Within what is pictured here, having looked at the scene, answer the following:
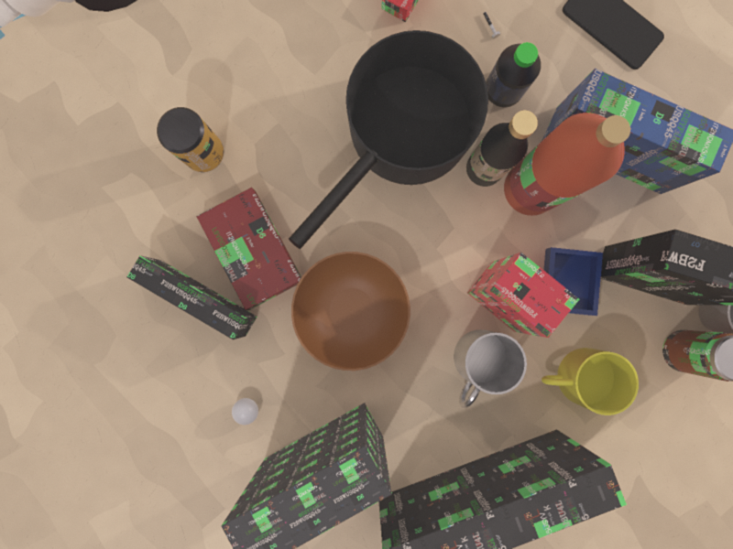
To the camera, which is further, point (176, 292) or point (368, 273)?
point (368, 273)

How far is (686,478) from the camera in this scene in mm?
901

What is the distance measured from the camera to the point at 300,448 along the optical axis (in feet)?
2.67

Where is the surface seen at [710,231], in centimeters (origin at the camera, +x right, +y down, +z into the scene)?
(54.6, -6.8, 92.1)

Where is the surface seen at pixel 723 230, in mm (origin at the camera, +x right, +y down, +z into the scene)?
(566, -71, 922)

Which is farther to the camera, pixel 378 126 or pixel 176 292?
pixel 378 126

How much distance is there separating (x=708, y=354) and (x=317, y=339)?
548 millimetres

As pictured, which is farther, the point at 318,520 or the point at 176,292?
the point at 176,292

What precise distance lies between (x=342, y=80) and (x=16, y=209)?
55.5 cm

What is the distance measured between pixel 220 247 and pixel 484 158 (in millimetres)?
410

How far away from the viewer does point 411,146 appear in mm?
922

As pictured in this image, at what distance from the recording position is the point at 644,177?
0.89m

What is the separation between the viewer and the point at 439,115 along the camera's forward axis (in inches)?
36.43

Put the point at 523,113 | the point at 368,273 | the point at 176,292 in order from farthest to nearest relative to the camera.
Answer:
the point at 368,273 → the point at 176,292 → the point at 523,113

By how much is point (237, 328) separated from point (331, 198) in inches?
8.94

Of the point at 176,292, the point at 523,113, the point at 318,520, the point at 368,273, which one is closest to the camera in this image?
the point at 318,520

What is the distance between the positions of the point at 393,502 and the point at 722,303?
1.785 feet

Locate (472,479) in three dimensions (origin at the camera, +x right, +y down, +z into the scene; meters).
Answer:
(0.150, 0.291, 0.826)

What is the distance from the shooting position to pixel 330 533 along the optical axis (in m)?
0.90

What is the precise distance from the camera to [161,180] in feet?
3.02

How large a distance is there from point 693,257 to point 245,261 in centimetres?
60.6

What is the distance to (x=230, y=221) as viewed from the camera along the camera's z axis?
88.2 cm

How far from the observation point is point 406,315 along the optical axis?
85.8 centimetres
